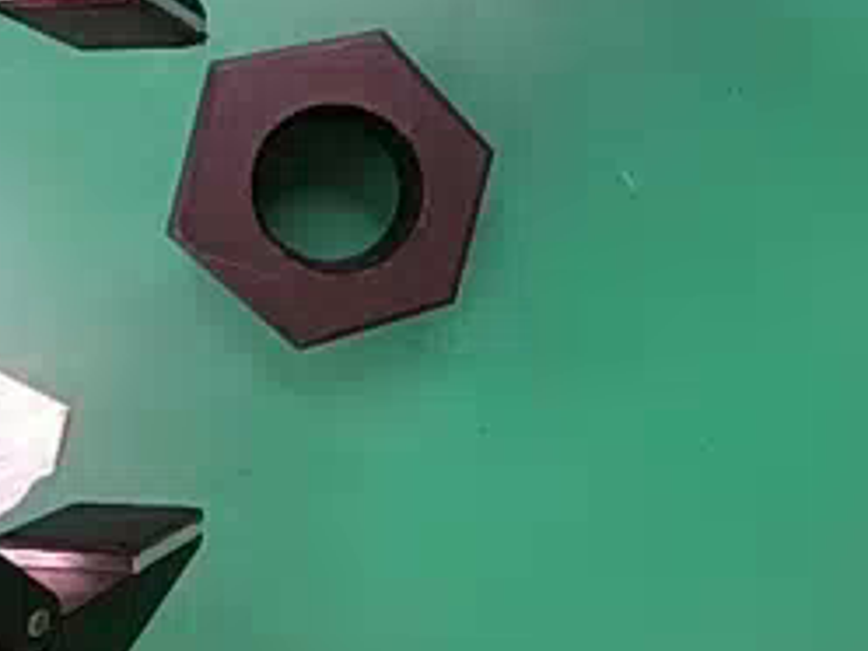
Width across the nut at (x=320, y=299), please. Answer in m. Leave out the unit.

0.085

